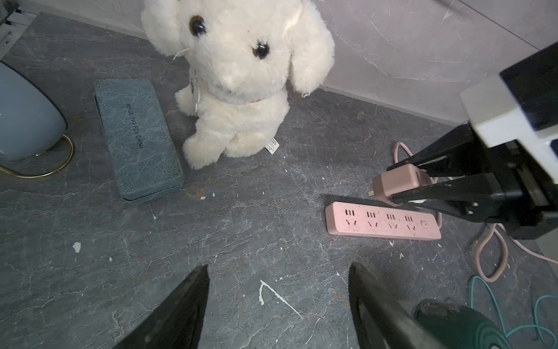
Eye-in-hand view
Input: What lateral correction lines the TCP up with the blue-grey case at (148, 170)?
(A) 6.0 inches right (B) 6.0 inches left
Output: B
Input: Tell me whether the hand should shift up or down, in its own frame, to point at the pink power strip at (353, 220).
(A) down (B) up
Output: A
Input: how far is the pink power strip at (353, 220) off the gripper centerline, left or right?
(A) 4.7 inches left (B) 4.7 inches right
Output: B
